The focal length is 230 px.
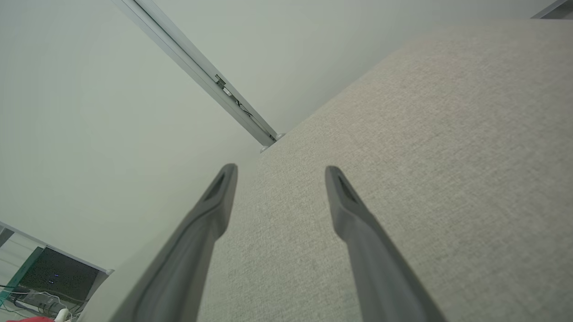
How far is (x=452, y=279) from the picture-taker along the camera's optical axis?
0.14 meters

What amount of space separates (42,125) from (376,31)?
1.01 metres

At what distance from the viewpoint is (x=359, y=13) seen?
0.57 m

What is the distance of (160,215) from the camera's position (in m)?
0.85

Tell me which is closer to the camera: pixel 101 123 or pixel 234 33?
pixel 234 33

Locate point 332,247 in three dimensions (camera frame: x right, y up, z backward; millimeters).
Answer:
(40, -76, -196)

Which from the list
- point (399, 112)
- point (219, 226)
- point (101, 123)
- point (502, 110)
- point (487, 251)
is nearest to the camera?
point (219, 226)

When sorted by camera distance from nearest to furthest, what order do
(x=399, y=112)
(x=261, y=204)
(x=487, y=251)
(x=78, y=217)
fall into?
(x=487, y=251) → (x=399, y=112) → (x=261, y=204) → (x=78, y=217)

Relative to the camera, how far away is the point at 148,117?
657mm

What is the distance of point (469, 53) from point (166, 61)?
25.47 inches

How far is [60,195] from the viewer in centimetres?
76.4

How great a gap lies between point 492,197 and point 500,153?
39 millimetres

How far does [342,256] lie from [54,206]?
43.31 inches

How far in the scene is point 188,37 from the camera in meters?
0.57

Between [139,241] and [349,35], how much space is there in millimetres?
1086

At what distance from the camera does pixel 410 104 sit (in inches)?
9.96

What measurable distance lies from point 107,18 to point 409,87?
0.70 meters

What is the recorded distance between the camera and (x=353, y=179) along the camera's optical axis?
0.23m

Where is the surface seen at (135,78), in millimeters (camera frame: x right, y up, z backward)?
(-417, 228, -601)

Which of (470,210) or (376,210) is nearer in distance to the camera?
(470,210)

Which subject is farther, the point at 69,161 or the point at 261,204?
the point at 69,161

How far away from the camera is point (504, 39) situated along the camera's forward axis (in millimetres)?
233

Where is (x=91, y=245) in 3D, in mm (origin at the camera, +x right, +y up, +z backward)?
(-828, -361, -910)
